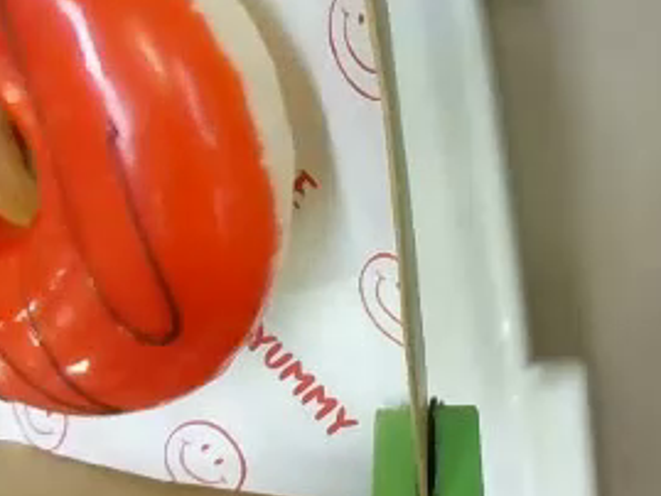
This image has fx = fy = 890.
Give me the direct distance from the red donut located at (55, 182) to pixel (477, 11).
Just about 12.6 cm.
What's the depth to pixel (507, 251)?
Approximately 22.3 cm.
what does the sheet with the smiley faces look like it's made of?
paper, or something like it
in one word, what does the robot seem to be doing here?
grasping
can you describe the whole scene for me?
a shiny red-orange donut with thin dark stripes sits on a white sheet printed with red smiley faces and lettering. a thin pale edge runs down the right side of the sheet, with a green piece at the bottom. past that there's a white surface and a blurry grayish-brown area.
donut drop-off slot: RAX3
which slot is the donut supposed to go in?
RAX3
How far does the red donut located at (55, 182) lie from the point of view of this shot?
11.8 cm.
